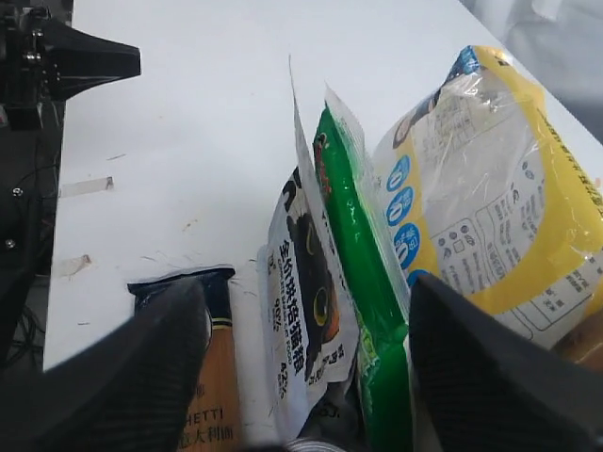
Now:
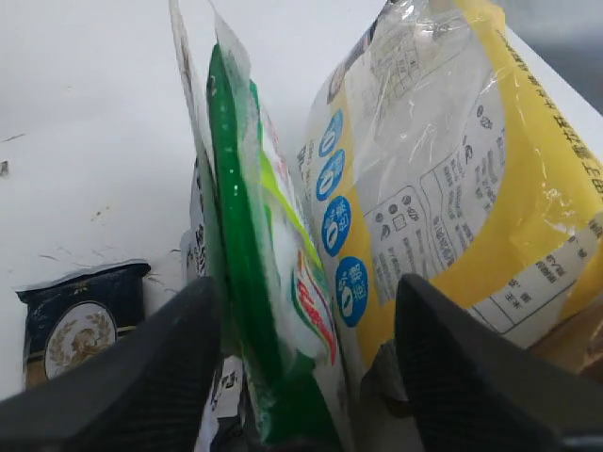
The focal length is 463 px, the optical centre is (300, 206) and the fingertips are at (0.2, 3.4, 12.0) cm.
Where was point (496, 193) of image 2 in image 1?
[537, 227]
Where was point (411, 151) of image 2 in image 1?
[469, 191]
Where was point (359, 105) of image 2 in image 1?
[424, 154]
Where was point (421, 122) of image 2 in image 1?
[476, 171]
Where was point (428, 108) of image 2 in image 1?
[482, 160]
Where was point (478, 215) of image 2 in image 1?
[523, 242]
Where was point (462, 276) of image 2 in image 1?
[510, 286]
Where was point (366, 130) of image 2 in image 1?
[431, 173]
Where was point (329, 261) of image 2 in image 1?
[401, 272]
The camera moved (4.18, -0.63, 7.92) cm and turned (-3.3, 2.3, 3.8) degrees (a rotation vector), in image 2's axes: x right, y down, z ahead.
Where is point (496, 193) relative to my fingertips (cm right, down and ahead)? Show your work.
Match in image 1: (537, 227)
Lens distortion: small, but there's too little parallax to triangulate reliably
Depth by eye: about 16.3 cm
Right of the camera = (x - centre x) * depth / focal length = (496 - 300) * 16.3 / 463 = 6.9 cm
Down from the camera = (y - centre y) * depth / focal length = (193 - 206) * 16.3 / 463 = -0.5 cm
Offset = (right, down, depth) - fingertips = (6.9, -0.5, 16.3) - (0.2, 3.4, 12.0) = (6.7, -3.9, 4.3) cm
Is that point where the fingertips would close? no
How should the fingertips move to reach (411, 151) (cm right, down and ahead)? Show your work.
Match in image 1: (469, 191)
Lens distortion: small
Corrected for the turn = (469, 191) rotated by (3.3, -2.3, -3.8) degrees = (447, 154)
Shift in x = 447 - 411 = 36 px
Pixels from centre = 447 - 300 = 147 px
Depth = (focal length * move right - pixels from centre * move ahead) / shift = (463 * 4.18 - 147 * 7.92) / 36 = (1935.34 - 1164.24) / 36 = 771.1 / 36 = 21.4 cm
Right of the camera = (x - centre x) * depth / focal length = (411 - 300) * 21.4 / 463 = 5.1 cm
Down from the camera = (y - centre y) * depth / focal length = (151 - 206) * 21.4 / 463 = -2.5 cm
Offset = (right, down, depth) - fingertips = (5.1, -2.5, 21.4) - (0.2, 3.4, 12.0) = (4.9, -5.9, 9.4) cm
Is that point where the fingertips would close? no
